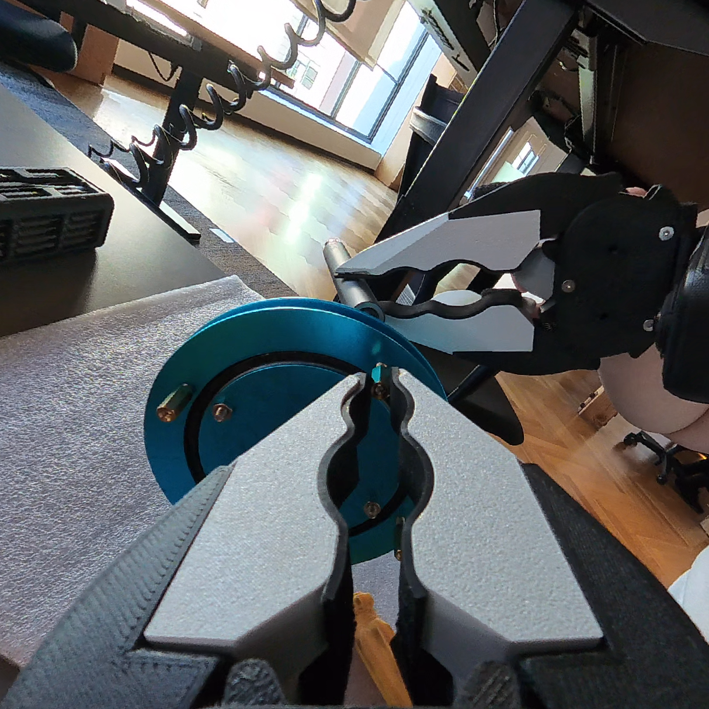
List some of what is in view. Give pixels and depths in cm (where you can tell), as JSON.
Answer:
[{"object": "blue disc assembly", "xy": [242, 373], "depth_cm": 16.8}, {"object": "small teal standoff", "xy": [379, 373]}]

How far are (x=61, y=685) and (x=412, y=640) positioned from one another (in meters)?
0.05

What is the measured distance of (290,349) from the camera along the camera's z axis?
0.16 metres

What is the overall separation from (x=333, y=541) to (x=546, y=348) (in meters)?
0.19

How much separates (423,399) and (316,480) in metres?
0.04

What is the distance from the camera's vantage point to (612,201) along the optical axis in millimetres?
202

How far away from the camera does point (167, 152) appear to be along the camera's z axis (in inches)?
84.54

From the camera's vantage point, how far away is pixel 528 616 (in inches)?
2.39

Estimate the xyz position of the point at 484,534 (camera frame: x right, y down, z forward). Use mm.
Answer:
(22, 31, 75)

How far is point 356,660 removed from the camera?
18.5cm

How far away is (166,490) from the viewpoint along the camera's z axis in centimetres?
18.0

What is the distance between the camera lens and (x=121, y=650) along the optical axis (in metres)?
0.06

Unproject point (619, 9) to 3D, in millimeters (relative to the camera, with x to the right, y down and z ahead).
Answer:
(302, -380, 571)

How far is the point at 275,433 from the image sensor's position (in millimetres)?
105

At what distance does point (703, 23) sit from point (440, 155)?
1.029 feet
